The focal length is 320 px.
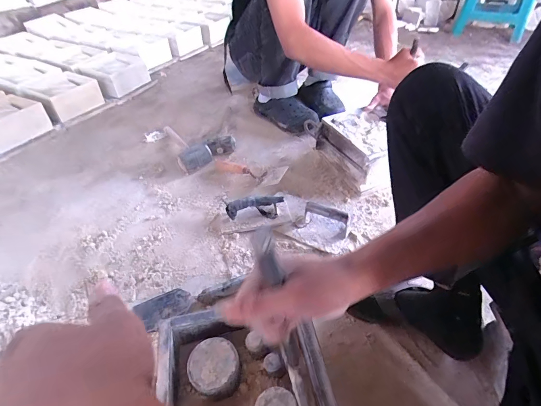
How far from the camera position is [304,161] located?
100.4 centimetres

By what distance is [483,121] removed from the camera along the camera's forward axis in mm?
321

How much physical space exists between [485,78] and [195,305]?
1689 mm

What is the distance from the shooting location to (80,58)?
1.356 m

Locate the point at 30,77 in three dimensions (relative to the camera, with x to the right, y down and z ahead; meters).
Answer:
(-0.919, -0.482, 1.234)

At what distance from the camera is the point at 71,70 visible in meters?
1.266

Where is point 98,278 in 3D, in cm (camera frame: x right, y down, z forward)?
(-38.4, 16.8, 71.7)

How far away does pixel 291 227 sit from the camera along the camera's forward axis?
0.804 metres

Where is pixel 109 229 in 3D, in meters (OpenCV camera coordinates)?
(-0.410, 0.068, 0.817)

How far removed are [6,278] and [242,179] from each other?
0.602m

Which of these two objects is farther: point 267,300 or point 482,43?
point 482,43

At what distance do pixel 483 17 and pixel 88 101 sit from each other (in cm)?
241.2

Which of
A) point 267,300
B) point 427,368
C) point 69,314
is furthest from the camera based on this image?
point 69,314

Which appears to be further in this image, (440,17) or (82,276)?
(440,17)

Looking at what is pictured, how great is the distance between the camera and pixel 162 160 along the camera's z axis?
101.9cm

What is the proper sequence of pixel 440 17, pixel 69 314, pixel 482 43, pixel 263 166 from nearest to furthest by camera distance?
pixel 69 314
pixel 263 166
pixel 482 43
pixel 440 17

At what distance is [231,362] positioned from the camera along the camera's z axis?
46.6 cm

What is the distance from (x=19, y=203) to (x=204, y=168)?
0.483m

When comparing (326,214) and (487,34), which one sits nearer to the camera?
(326,214)

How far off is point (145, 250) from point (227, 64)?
2.741 ft

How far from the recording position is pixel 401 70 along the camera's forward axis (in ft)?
2.726

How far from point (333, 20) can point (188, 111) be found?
2.057ft

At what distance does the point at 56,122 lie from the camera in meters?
1.132
